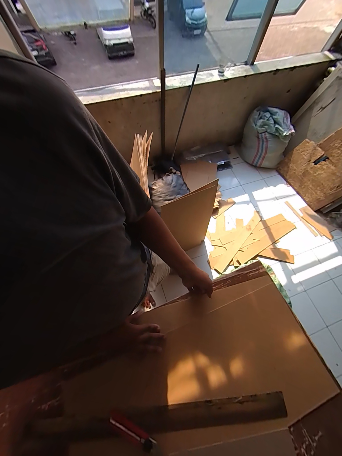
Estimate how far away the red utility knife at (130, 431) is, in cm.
43.8
